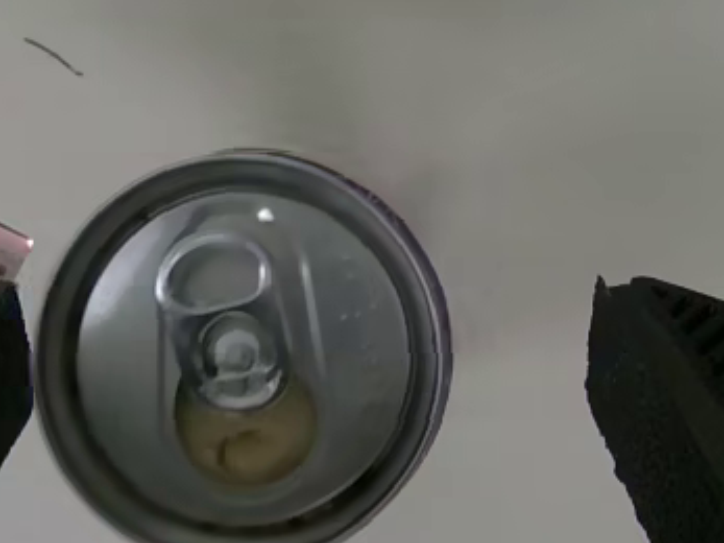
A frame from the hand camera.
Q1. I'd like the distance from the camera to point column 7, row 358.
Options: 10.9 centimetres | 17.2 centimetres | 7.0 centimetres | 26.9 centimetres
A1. 10.9 centimetres

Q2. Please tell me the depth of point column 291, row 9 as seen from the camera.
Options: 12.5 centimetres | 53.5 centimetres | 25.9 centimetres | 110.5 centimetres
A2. 25.9 centimetres

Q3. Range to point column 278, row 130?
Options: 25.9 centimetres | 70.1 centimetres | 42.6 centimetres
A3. 25.9 centimetres

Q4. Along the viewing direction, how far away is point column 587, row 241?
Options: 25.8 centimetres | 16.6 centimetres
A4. 25.8 centimetres

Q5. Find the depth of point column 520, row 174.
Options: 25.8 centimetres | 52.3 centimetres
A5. 25.8 centimetres

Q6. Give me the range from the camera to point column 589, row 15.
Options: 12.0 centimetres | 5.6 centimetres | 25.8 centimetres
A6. 25.8 centimetres

